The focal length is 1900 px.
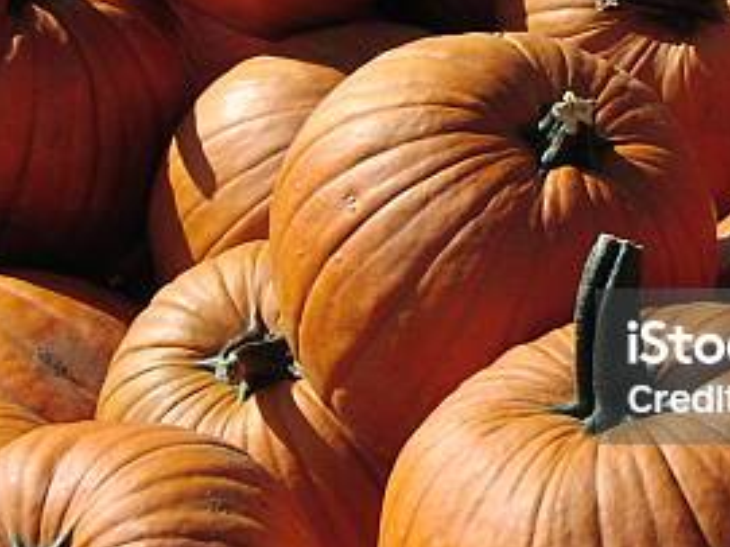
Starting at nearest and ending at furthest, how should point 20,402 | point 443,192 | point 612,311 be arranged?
1. point 612,311
2. point 443,192
3. point 20,402

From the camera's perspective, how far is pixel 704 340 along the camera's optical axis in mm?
2160

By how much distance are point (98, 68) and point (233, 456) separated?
1.23 meters

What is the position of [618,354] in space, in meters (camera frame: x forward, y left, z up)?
(2.12, -0.28, -0.09)

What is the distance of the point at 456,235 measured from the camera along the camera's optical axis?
244 centimetres

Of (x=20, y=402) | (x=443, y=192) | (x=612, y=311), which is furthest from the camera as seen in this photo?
(x=20, y=402)

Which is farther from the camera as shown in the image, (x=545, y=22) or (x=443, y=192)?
(x=545, y=22)

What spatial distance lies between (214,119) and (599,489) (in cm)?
142

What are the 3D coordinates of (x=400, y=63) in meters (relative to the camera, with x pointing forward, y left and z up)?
(2.61, -0.05, 0.29)

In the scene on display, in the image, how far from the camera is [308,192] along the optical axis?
2.58 m

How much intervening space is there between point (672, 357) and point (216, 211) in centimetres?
120

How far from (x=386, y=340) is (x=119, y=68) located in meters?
1.15

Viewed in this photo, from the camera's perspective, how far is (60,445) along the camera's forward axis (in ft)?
7.69

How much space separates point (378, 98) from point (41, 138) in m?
0.98

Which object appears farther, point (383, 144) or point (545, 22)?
point (545, 22)

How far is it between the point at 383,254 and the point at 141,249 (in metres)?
1.25

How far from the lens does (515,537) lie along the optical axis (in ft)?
6.69

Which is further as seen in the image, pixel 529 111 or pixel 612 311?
pixel 529 111

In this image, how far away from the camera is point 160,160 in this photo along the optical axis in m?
3.50

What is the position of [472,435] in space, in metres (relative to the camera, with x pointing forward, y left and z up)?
(2.14, -0.12, -0.18)

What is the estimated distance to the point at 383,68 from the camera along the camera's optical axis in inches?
103

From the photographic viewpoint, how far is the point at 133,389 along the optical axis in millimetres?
2825

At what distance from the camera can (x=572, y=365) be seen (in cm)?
223
